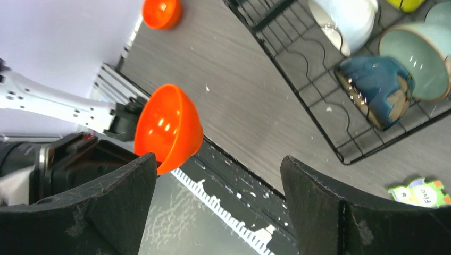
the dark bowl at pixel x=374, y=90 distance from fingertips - 26 cm
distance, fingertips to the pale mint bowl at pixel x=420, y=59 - 37 cm
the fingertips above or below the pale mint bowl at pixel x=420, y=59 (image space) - below
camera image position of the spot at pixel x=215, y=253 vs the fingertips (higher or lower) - lower
